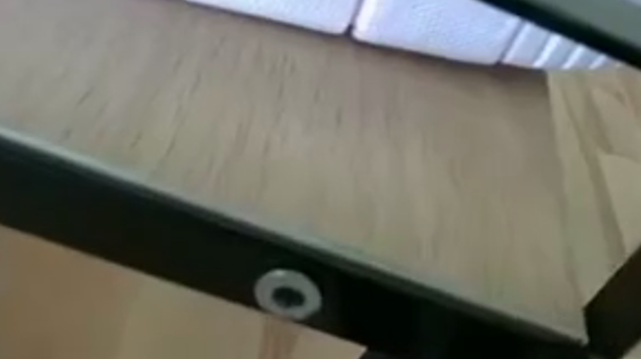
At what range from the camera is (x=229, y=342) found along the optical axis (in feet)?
0.83

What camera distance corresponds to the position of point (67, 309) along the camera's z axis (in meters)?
0.24

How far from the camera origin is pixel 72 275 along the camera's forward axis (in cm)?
25.3

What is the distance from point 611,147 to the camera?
444 millimetres

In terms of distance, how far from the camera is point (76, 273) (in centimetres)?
25.5

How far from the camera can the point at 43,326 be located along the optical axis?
0.23 metres
